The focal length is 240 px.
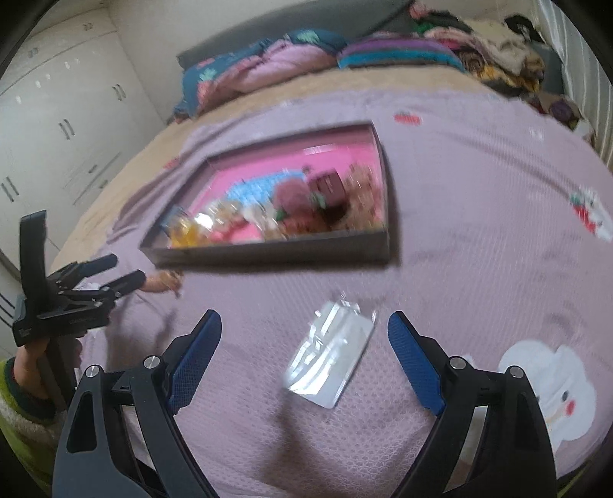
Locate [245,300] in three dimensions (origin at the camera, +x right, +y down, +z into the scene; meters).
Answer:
(-0.053, 0.044, 0.205)

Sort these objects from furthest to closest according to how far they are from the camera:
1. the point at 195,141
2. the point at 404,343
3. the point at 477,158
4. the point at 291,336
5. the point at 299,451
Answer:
1. the point at 195,141
2. the point at 477,158
3. the point at 291,336
4. the point at 299,451
5. the point at 404,343

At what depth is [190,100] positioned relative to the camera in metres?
1.07

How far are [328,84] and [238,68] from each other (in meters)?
0.61

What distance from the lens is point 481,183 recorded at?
0.681ft

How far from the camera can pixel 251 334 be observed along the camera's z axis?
0.595ft

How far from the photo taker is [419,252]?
0.18 metres

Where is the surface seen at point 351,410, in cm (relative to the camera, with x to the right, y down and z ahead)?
(3.0, 10.1, 12.3)

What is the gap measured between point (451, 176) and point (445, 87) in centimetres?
52.3

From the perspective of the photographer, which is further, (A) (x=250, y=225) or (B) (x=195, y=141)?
(B) (x=195, y=141)

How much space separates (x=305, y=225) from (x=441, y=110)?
1.327ft

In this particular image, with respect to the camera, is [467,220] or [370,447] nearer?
[370,447]

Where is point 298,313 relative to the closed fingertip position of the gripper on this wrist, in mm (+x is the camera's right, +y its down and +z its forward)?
(-6, 12, 53)

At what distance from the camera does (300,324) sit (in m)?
0.18

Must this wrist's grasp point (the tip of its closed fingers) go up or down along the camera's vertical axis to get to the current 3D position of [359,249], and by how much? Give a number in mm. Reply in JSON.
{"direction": "up", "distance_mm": 38}

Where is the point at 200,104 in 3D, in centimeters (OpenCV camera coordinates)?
(-59.7, -84.8, 106.9)

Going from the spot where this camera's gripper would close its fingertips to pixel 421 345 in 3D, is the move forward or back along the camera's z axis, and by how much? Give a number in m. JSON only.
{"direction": "back", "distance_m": 0.049}

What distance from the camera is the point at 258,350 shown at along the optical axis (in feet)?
0.56

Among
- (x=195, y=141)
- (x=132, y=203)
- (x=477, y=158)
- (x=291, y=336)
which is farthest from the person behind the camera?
(x=195, y=141)

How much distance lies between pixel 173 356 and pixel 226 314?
0.13 meters

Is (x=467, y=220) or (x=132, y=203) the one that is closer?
(x=467, y=220)

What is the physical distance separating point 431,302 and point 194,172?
0.40 metres

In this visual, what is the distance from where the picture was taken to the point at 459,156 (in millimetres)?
247

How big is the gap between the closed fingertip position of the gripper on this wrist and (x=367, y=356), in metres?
0.06

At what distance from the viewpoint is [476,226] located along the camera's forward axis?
17.8 centimetres

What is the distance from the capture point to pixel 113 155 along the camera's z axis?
1.65 metres

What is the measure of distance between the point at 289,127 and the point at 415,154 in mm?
281
